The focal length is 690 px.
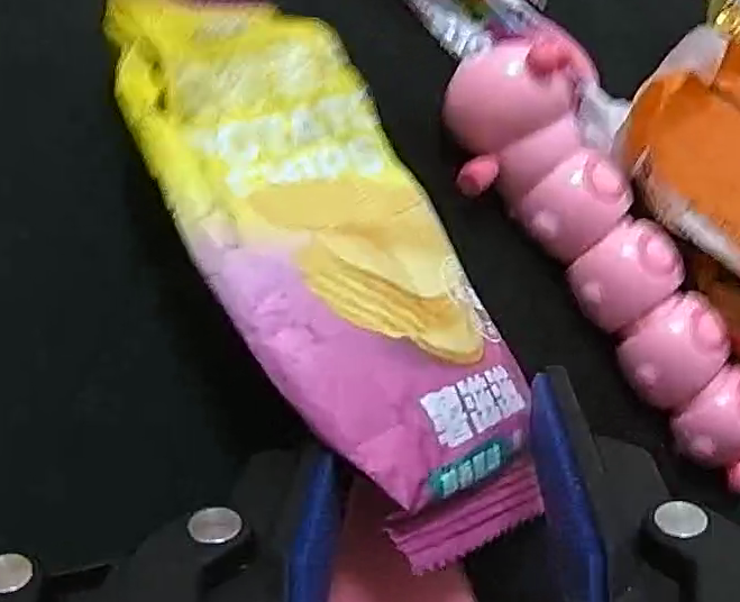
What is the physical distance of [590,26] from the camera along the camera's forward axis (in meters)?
0.293

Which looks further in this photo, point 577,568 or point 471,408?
point 471,408

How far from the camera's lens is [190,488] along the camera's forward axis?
11.5cm

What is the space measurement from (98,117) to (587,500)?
123mm

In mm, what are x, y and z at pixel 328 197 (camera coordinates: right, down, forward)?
(-8, -19, 124)

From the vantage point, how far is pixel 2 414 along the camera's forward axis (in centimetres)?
10.4

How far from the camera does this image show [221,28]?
132 millimetres

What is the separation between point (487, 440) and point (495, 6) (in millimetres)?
164

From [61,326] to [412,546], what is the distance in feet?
0.239

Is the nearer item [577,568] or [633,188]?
[577,568]

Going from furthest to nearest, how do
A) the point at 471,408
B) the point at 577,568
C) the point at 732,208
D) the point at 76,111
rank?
the point at 732,208 → the point at 76,111 → the point at 471,408 → the point at 577,568

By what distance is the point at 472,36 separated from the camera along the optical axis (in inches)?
8.52

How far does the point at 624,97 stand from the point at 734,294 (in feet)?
0.424

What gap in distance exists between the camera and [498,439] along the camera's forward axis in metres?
0.116

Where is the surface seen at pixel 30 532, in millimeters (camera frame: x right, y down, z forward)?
(-55, 38, 98)

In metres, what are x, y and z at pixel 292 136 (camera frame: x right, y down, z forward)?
(-0.015, -0.031, 0.128)

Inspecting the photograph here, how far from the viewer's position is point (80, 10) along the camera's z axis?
0.149 meters

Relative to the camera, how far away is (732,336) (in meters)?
0.180

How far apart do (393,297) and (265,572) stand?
0.181 feet

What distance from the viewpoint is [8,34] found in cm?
13.6

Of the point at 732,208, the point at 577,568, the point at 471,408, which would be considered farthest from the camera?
the point at 732,208

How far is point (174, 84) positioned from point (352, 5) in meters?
0.102

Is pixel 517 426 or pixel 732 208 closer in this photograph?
pixel 517 426
